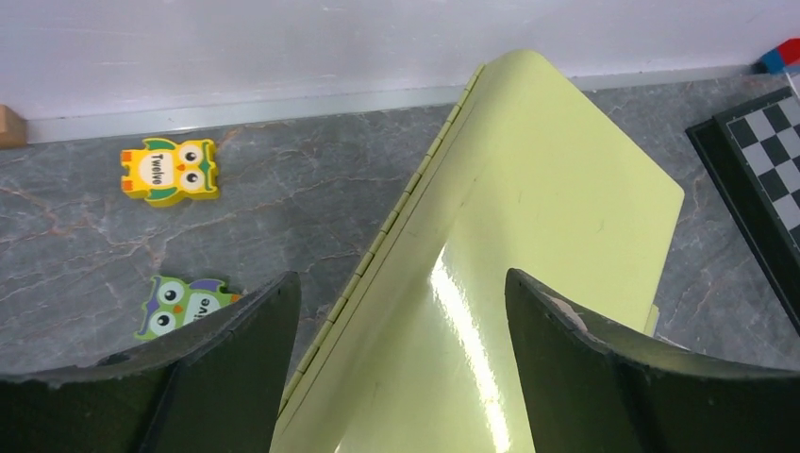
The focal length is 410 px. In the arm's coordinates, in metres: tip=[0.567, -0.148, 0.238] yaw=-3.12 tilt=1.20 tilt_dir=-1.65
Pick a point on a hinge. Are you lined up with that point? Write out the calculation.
Hinge: pixel (396, 222)
Going straight down, the gripper lands at: (387, 289)
Error right in the picture ≈ 0.008 m
Error up in the picture ≈ 0.035 m
Picture right, in the arm's axes = (cos(yaw), sin(yaw)) = (cos(-3.12), sin(-3.12)) = (-1.000, -0.022)
Picture up, in the arm's axes = (-sin(yaw), cos(yaw)) = (0.022, -1.000)
Move = error right · picture right + error up · picture up = 0.008 · (-1.000, -0.022) + 0.035 · (0.022, -1.000) = (-0.007, -0.035) m
Target = tip + move = (0.567, -0.148) + (-0.007, -0.035) = (0.560, -0.183) m
Distance to move = √((-0.007)² + (-0.035)²) = 0.036 m
Lined up (within 0.02 m)? 0.036 ≥ 0.02, so no
